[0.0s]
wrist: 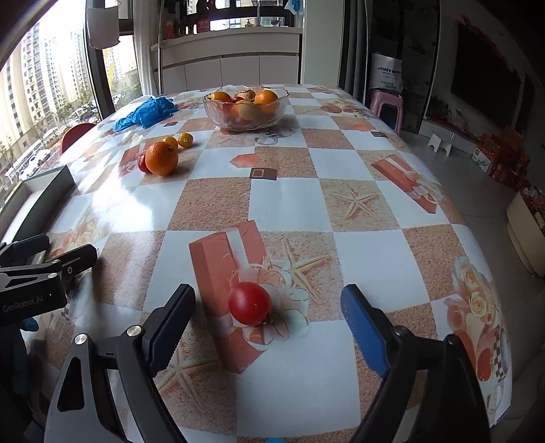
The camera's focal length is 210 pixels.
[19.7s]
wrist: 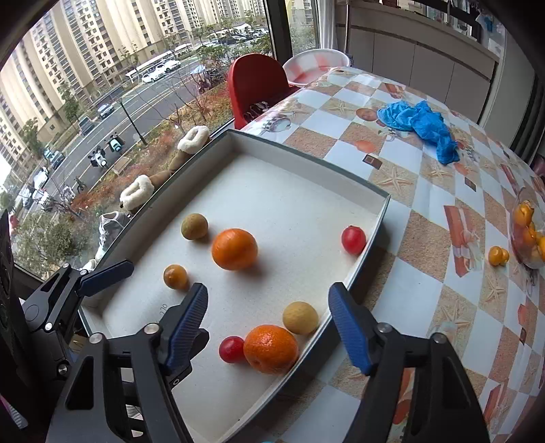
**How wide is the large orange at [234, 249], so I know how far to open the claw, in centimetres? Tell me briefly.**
roughly 3.8 centimeters

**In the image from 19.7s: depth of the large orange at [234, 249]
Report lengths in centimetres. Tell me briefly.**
I'd say 16.0 centimeters.

